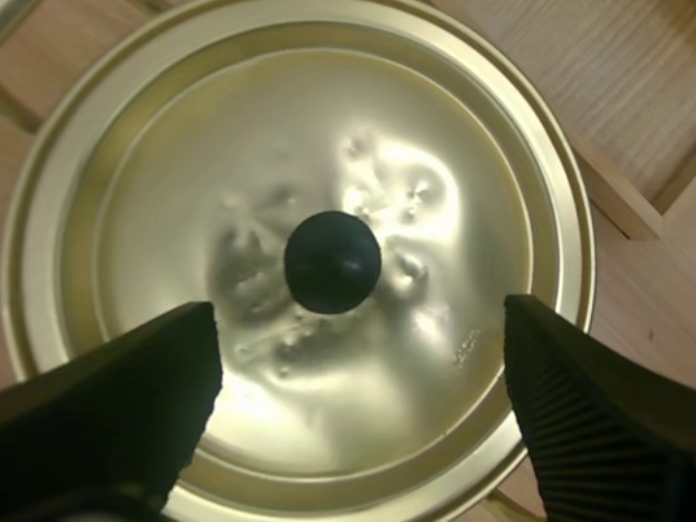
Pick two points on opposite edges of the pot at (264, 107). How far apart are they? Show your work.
Physical span ≈ 16.9 cm
Opposite edges: (7, 237), (591, 237)
Span in pixels = 591 − 7 = 584 px
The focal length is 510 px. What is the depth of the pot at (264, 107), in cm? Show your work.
Distance = focal length × physical span ÷ span in pixels = 510 × 16.9 ÷ 584 = 14.8 cm
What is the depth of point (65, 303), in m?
0.134
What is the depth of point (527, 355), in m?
0.104
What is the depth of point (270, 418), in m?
0.145
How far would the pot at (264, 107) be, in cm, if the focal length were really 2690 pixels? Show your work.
Distance = focal length × physical span ÷ span in pixels = 2690 × 16.9 ÷ 584 = 77.8 cm
